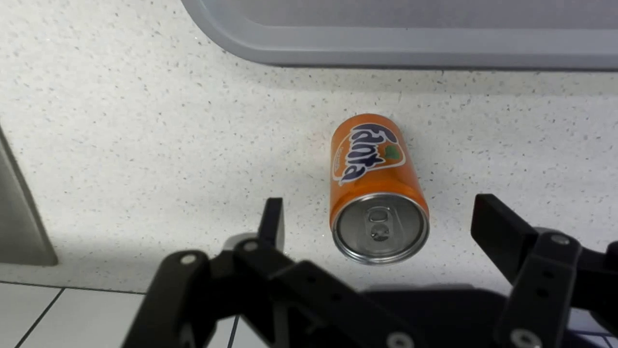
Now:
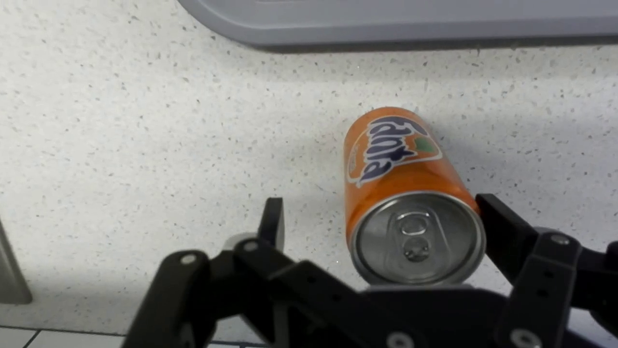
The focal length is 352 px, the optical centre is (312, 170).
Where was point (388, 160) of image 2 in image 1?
[363, 165]
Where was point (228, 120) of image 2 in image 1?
[235, 119]
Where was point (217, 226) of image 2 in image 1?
[223, 205]
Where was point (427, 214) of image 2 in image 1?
[388, 208]
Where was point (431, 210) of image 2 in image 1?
[392, 205]
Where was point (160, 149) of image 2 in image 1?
[175, 140]
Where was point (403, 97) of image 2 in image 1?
[381, 106]
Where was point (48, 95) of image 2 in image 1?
[78, 93]
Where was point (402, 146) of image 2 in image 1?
[375, 153]
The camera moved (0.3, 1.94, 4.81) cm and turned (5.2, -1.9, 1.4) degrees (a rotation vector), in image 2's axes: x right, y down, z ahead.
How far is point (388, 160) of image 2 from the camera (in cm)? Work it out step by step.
Same point in image 1: (363, 165)
Lens distortion: small
Corrected for the turn = (363, 165) rotated by (-5.2, 1.9, -1.4) degrees = (375, 196)
Disparity in y = 196 - 160 = 36 px
Pixels from centre = 196 - 170 = 26 px
Depth = (focal length * move down - pixels from centre * move ahead) / disparity = (352 * 1.94 - 26 * 4.81) / 36 = (682.88 - 125.06) / 36 = 557.82 / 36 = 15.5 cm
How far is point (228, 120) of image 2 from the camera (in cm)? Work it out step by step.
Same point in image 1: (235, 119)
Lens distortion: small
Corrected for the turn = (235, 119) rotated by (-5.2, 1.9, -1.4) degrees = (247, 153)
Disparity in y = 153 - 120 = 33 px
Pixels from centre = 153 - 170 = -17 px
Depth = (focal length * move down - pixels from centre * move ahead) / disparity = (352 * 1.94 - (-17) * 4.81) / 33 = (682.88 - (-81.77)) / 33 = 764.65 / 33 = 23.2 cm
